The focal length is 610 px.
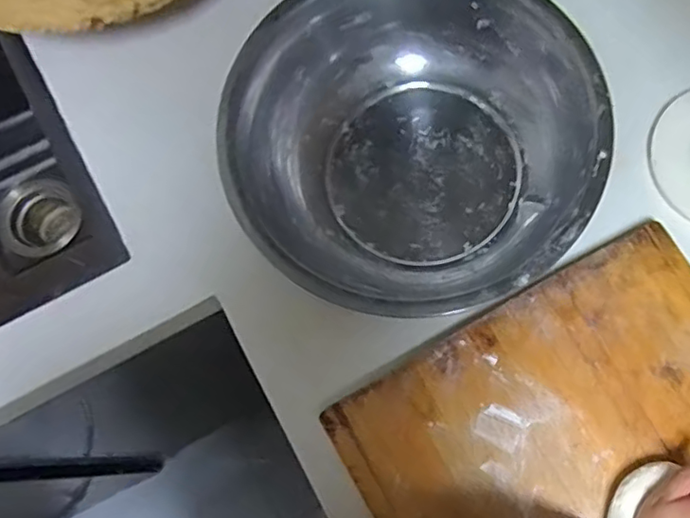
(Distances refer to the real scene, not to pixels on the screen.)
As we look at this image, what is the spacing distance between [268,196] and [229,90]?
3.67 inches

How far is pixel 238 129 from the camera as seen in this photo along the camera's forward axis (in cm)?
55.2

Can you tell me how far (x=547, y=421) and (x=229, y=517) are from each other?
3.900 feet

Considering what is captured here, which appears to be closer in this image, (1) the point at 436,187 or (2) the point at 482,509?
(2) the point at 482,509

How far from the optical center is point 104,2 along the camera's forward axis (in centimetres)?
61.9

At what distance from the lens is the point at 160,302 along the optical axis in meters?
0.823

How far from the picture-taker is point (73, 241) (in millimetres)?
884

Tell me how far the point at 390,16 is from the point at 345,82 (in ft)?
0.243

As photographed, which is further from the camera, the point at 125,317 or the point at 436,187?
the point at 125,317

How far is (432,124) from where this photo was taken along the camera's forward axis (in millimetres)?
612

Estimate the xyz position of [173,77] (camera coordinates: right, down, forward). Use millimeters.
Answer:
(-171, -188, 725)

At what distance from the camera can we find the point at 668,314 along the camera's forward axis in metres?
0.492

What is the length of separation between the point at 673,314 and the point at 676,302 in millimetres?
12

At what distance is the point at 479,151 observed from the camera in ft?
1.951

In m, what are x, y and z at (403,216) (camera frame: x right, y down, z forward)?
(0.060, -0.039, 0.588)

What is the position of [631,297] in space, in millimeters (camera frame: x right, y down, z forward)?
(256, 34, 503)

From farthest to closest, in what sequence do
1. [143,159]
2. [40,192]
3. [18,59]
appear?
[40,192] > [143,159] > [18,59]

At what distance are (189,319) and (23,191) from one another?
1.367ft

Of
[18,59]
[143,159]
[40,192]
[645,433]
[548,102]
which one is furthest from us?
[40,192]

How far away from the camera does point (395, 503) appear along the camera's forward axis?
48.8 centimetres

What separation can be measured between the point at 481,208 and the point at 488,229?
0.073 ft

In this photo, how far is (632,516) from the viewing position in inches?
16.57

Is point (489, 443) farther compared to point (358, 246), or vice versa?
point (358, 246)
